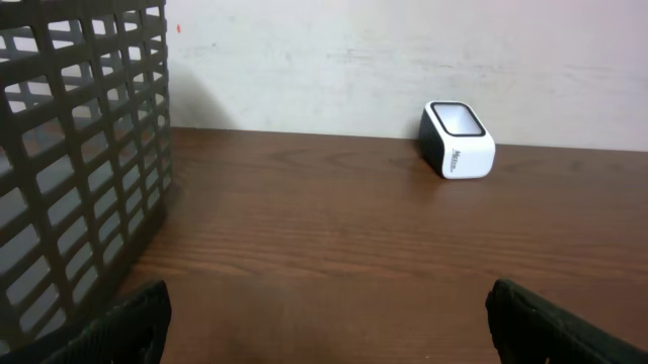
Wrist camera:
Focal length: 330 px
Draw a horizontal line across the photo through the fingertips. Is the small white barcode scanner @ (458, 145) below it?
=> No.
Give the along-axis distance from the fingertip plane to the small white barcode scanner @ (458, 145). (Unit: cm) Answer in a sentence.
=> Counting only the direction the gripper points, the small white barcode scanner @ (458, 145) is ahead of the jaw tips by 38.2 centimeters.
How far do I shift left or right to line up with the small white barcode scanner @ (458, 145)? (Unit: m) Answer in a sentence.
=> To line the gripper up with the small white barcode scanner @ (458, 145), it needs to move 0.191 meters to the right.
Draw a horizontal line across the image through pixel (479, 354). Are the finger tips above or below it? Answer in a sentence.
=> The finger tips appear above pixel (479, 354) in the image.
